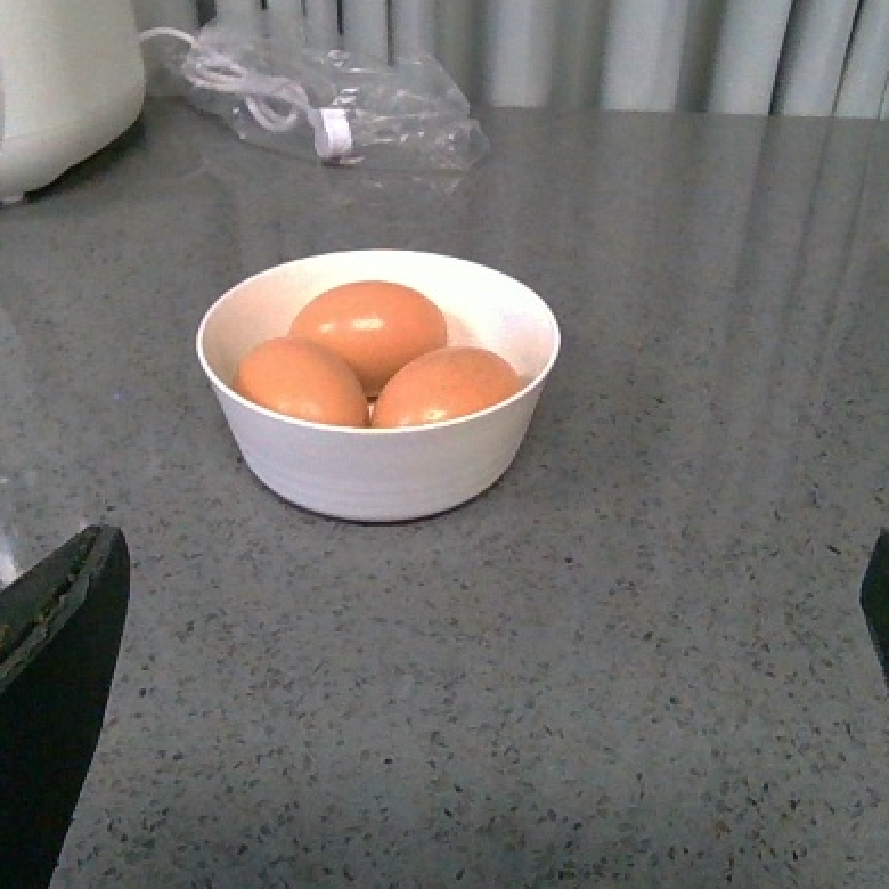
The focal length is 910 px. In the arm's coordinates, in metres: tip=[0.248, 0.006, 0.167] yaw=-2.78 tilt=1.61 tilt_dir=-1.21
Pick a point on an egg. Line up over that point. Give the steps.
Egg: at (454, 381)
Going straight down, the gripper lands: below the picture
Gap right in the picture ≈ 0.003 m
Gap up in the picture ≈ 0.164 m
Picture right, in the arm's axes = (cos(yaw), sin(yaw)) = (cos(-2.78), sin(-2.78)) = (-0.935, -0.354)
Picture up, in the arm's axes = (-sin(yaw), cos(yaw)) = (0.354, -0.935)
Move = gap right × picture right + gap up × picture up = 0.003 × (-0.935, -0.354) + 0.164 × (0.354, -0.935) = (0.055, -0.154) m
New position = tip + move = (0.248, 0.006) + (0.055, -0.154) = (0.303, -0.148) m
Length of the move = √(0.055² + (-0.154)²) = 0.164 m
Lined up to begin with (within 0.02 m)? 0.164 ≥ 0.02, so no
